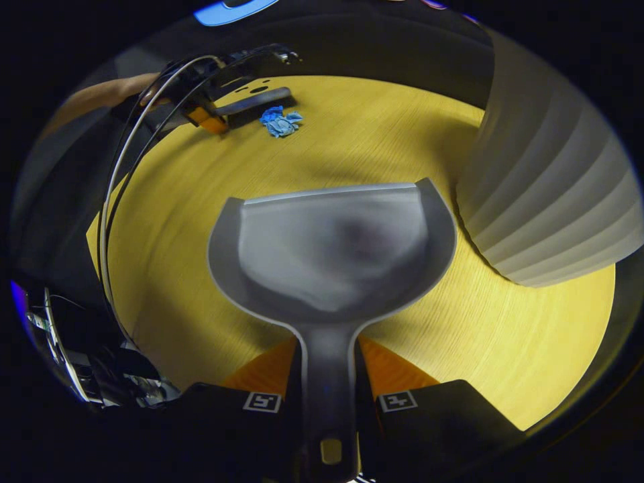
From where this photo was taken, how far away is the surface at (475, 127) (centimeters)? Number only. 23.7
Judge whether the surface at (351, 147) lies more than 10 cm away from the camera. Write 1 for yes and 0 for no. 1
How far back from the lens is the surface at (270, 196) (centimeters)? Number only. 19.2
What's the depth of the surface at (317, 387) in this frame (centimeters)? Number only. 8.8
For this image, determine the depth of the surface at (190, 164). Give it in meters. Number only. 0.293
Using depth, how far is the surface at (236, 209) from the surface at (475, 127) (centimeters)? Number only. 38.0
